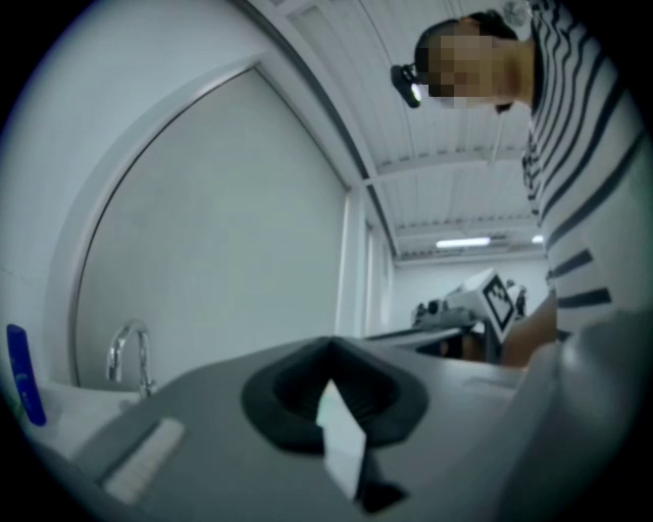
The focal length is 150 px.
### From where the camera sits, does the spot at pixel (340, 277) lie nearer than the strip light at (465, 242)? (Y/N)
Y

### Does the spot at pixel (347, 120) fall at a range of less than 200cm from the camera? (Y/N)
Y

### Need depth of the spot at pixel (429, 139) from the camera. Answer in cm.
I'd say 125.7cm.

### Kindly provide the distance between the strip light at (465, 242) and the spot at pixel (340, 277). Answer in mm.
It's about 3116mm.

